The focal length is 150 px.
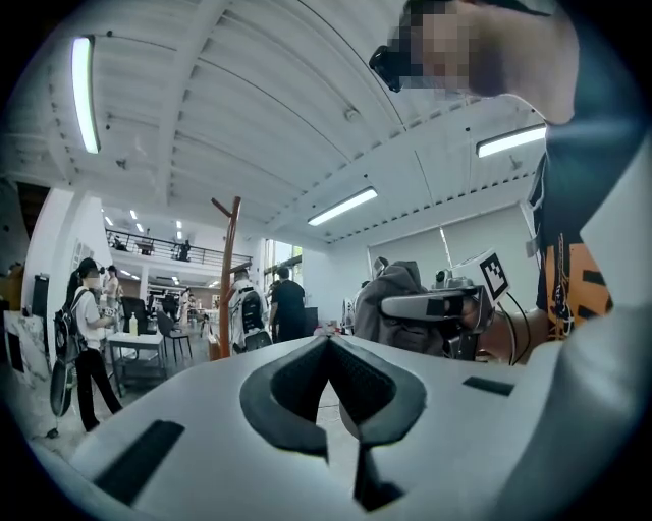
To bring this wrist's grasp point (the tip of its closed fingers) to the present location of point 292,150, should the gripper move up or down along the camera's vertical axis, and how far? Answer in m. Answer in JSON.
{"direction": "up", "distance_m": 1.287}

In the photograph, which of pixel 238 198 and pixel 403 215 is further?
pixel 403 215

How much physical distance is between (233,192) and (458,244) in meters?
4.14

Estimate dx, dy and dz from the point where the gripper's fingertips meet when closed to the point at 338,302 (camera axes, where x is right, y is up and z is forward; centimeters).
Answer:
(32.7, -111.0, 394.4)

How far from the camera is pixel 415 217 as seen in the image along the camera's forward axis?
2956 millimetres

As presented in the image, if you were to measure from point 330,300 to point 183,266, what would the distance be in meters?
5.67

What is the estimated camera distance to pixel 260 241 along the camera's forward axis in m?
5.70

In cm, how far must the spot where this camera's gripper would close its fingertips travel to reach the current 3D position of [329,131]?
181.1

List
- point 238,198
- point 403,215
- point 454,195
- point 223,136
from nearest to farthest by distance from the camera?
point 238,198 → point 223,136 → point 454,195 → point 403,215

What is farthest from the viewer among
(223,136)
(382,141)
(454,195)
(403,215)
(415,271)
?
(403,215)

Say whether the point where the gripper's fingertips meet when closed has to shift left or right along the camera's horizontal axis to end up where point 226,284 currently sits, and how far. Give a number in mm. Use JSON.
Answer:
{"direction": "left", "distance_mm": 353}

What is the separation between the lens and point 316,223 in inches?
96.92

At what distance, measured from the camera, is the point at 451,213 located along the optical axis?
247.7 centimetres

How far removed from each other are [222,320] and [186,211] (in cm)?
268.2

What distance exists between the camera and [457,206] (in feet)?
7.83

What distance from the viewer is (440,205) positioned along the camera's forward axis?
2601 mm

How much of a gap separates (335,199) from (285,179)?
893 millimetres

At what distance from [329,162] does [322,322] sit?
3.81 metres

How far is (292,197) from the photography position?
2328mm

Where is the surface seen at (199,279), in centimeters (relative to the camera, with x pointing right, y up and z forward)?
(-517.4, -79.4, 518.3)

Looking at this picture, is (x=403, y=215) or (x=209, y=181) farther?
(x=403, y=215)

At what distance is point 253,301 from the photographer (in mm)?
1507

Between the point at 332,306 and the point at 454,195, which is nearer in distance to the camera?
the point at 454,195

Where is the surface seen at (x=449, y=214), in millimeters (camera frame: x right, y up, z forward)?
(2448, 910, 2501)

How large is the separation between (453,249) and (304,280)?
4.15 meters

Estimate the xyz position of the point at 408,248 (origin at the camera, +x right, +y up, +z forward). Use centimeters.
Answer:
(181.8, 24.8, 318.0)

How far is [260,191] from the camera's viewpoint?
209.5 cm
